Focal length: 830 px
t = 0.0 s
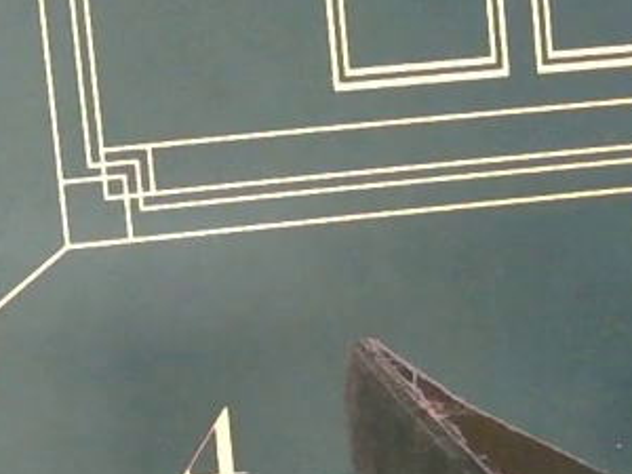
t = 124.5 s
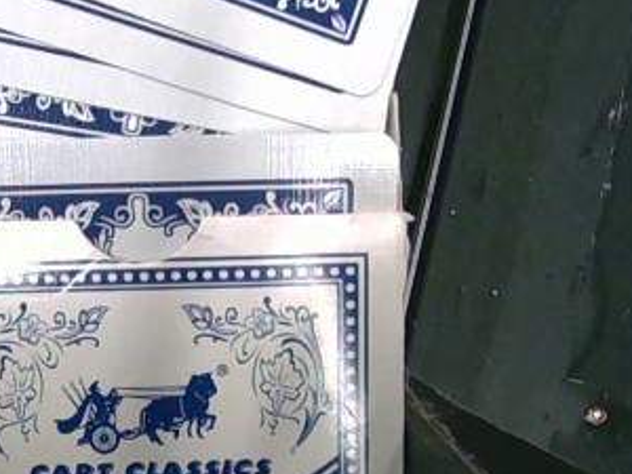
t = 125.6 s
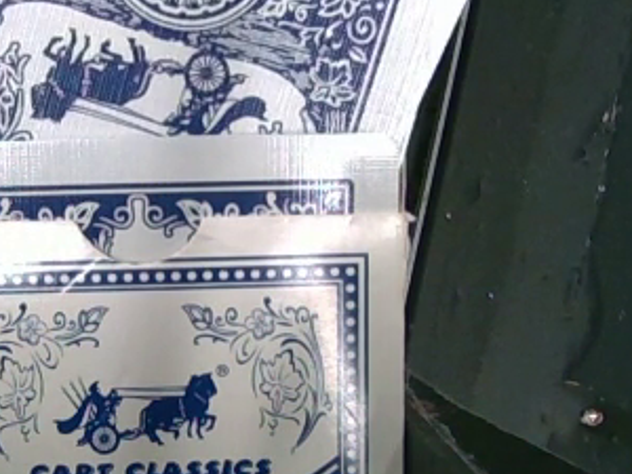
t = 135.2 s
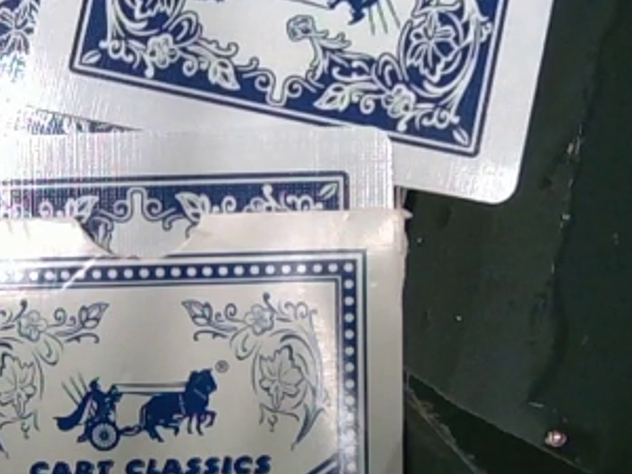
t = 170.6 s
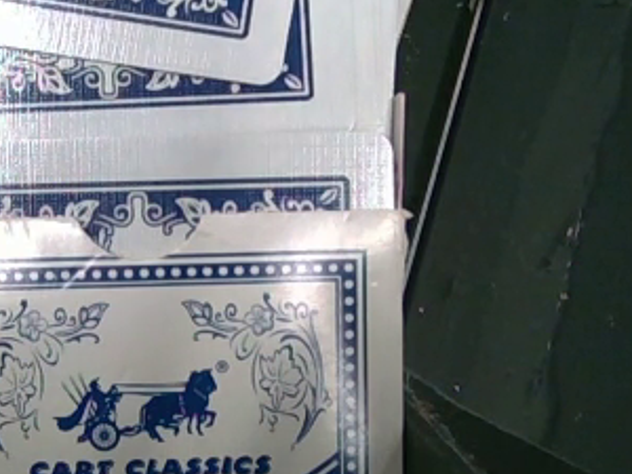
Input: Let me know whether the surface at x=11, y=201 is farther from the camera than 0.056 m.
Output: Yes.
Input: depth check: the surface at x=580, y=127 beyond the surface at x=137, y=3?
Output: Yes.
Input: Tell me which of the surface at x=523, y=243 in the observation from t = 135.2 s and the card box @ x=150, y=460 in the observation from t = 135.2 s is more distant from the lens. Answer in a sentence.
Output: From the camera's viewpoint, the farther of the surface at x=523, y=243 in the observation from t = 135.2 s and the card box @ x=150, y=460 in the observation from t = 135.2 s is the surface at x=523, y=243 in the observation from t = 135.2 s.
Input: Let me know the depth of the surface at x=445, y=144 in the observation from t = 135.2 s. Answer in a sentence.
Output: The surface at x=445, y=144 in the observation from t = 135.2 s has a depth from the camera of 0.108 m.
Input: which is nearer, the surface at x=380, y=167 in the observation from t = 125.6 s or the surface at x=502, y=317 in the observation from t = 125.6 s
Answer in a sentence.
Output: For the surface at x=380, y=167 in the observation from t = 125.6 s versus the surface at x=502, y=317 in the observation from t = 125.6 s, closer to the camera is the surface at x=380, y=167 in the observation from t = 125.6 s.
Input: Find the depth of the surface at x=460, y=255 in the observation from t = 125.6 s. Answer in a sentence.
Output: Looking through the camera, the surface at x=460, y=255 in the observation from t = 125.6 s is about 0.338 m away.
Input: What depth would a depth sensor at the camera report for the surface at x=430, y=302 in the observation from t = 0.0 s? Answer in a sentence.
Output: The distance between the lens and the surface at x=430, y=302 in the observation from t = 0.0 s is 0.381 m.
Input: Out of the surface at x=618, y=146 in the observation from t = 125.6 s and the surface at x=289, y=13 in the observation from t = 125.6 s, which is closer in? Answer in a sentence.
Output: Measured from the camera, the closer of the surface at x=618, y=146 in the observation from t = 125.6 s and the surface at x=289, y=13 in the observation from t = 125.6 s is the surface at x=289, y=13 in the observation from t = 125.6 s.
